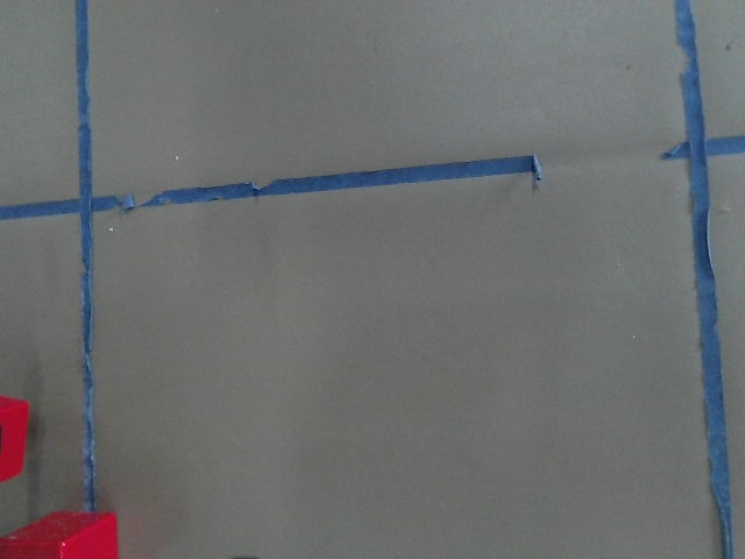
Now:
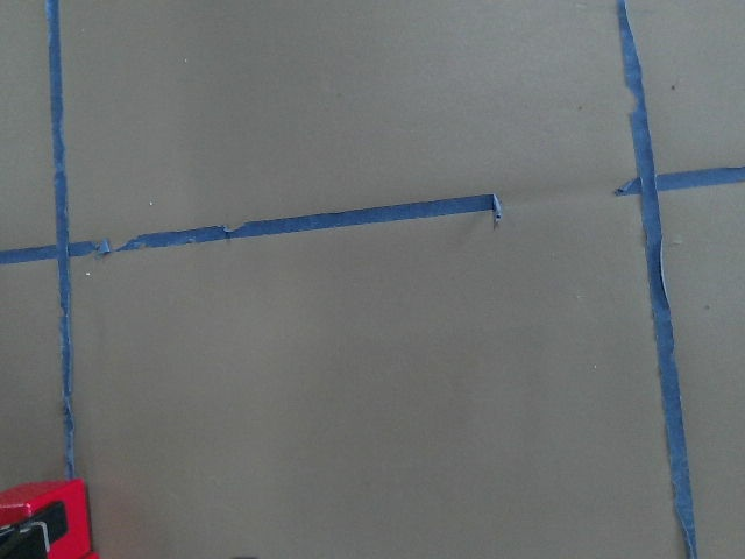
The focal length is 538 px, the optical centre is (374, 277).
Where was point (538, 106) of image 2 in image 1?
[584, 64]
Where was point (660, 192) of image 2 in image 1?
[710, 157]
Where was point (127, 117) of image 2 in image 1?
[154, 68]
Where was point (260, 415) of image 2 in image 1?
[284, 377]
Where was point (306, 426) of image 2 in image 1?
[331, 390]
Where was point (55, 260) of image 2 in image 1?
[77, 214]
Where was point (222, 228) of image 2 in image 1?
[250, 186]
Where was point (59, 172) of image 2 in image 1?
[84, 125]
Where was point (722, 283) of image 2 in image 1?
out of view
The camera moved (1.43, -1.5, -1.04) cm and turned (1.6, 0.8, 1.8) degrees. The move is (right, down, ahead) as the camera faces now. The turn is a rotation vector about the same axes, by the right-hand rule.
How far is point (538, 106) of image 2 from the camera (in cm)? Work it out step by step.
Match in image 1: (584, 64)
Lens distortion: small
Without the rotation = (584, 64) rotated by (-1.6, -0.8, -1.8) degrees = (567, 76)
Shift in y = 76 − 106 = -30 px
Pixels from centre = 76 − 277 = -201 px
Depth = (focal length × move down − pixels from centre × move ahead) ÷ shift = (538 × (-1.5) − (-201) × (-1.04)) ÷ (-30) = (-807 − 209.04) ÷ (-30) = -1016.04 ÷ (-30) = 33.9 cm
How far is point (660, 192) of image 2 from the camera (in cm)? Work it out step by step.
Match in image 1: (710, 157)
Lens distortion: small
Without the rotation = (710, 157) rotated by (-1.6, -0.8, -1.8) degrees = (694, 163)
Shift in x = 694 − 660 = 34 px
Pixels from centre = 694 − 374 = 320 px
Depth = (focal length × move right − pixels from centre × move ahead) ÷ shift = (538 × 1.43 − 320 × (-1.04)) ÷ 34 = (769.34 − (-332.8)) ÷ 34 = 1102.14 ÷ 34 = 32.4 cm
